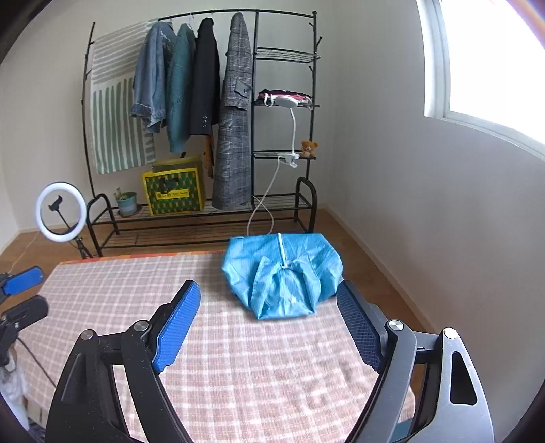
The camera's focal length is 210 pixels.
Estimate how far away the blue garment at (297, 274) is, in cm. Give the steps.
True size ≈ 30.7 cm
Edge pixels: (226, 280), (343, 271)
Apparent size = √((343 − 226)² + (280 − 271)²) = 117 px
Depth = focal length × true size ÷ apparent size = 210 × 30.7 ÷ 117 = 55.1 cm
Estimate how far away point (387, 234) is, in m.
1.110
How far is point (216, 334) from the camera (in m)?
0.434
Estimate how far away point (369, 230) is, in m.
1.290
